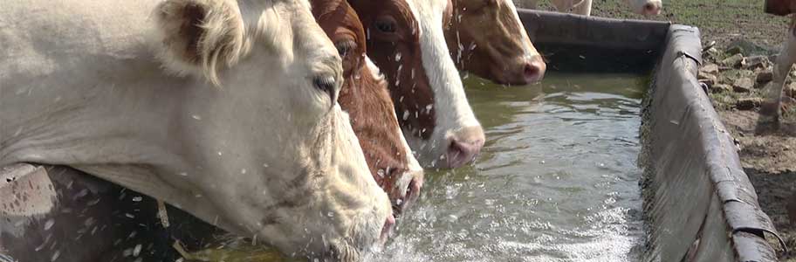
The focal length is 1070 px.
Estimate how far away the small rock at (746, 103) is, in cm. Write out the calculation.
Endpoints: (734, 103), (761, 103)
Real size ~ 18.5 cm
Size in pixels = 761 - 734 = 27 px
Depth = focal length * real size / size in pixels = 1070 * 18.5 / 27 = 733.1 cm
